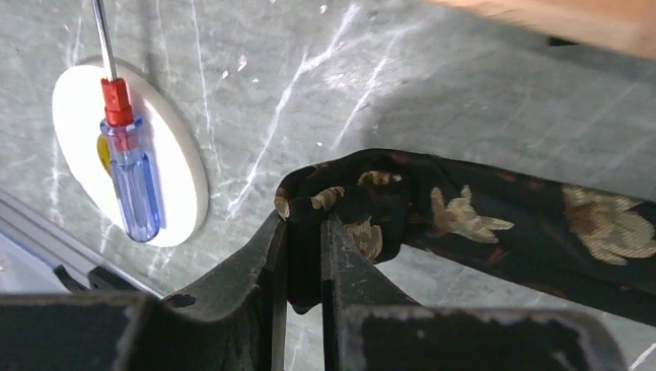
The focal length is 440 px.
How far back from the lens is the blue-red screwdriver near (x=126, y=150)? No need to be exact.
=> The camera is 23 cm from the blue-red screwdriver near (x=126, y=150).
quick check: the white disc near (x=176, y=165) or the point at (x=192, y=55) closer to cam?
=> The point at (x=192, y=55) is nearer the lens.
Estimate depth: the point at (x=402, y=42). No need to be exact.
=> The camera is 15 cm from the point at (x=402, y=42).
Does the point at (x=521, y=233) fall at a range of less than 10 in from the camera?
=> yes
